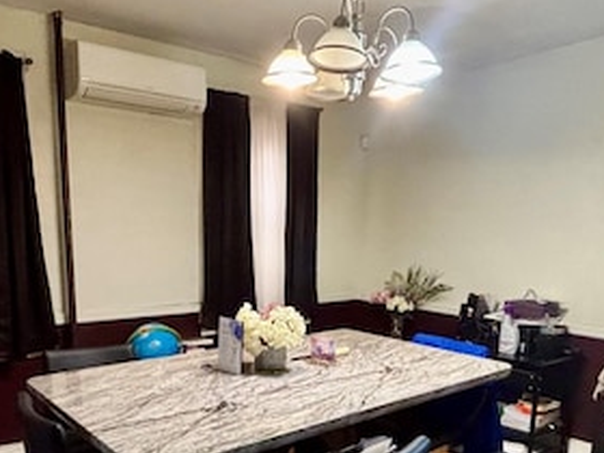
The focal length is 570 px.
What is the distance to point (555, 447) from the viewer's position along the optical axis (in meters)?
3.22

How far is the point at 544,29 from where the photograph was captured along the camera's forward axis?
3.30 m

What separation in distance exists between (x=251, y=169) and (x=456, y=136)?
55.9 inches

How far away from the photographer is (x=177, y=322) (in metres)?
3.68

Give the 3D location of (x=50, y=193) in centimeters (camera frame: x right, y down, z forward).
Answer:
(-140, -16, 323)

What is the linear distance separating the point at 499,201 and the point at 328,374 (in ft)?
7.20

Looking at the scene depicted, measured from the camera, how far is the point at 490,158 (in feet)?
12.8

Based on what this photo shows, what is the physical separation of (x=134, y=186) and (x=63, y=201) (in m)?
0.44

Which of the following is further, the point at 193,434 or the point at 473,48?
the point at 473,48

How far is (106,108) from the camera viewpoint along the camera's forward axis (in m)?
3.40

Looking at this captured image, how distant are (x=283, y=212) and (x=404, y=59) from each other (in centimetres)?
220

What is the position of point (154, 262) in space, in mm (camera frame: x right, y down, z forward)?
(-926, 248, 3583)

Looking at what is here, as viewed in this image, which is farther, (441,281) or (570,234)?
(441,281)

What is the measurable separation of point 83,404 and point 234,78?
2704 millimetres

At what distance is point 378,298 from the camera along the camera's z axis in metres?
4.24

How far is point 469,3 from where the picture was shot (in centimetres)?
296

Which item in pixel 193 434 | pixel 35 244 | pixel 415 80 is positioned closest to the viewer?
pixel 193 434

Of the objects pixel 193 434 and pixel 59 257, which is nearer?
pixel 193 434

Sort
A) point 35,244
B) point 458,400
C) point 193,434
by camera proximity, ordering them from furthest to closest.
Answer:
point 35,244 → point 458,400 → point 193,434

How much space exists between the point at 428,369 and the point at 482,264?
1.86m

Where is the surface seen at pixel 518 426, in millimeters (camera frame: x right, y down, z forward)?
(1214, 1131, 3102)

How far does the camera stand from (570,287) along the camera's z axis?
344cm

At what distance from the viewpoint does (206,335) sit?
12.3 feet
